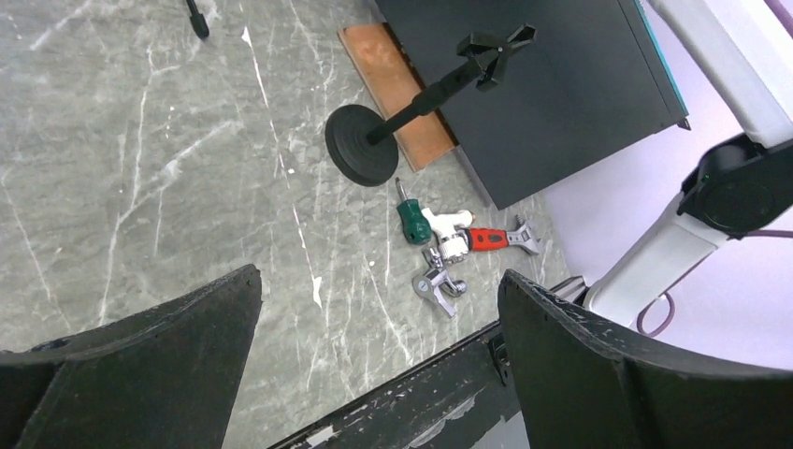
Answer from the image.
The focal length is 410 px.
| lateral move to align with the stand near (359, 135) | left 4.2 centimetres |
| the stand near (359, 135) forward offset from the jaw tips along the tool axis | 32.9 centimetres |
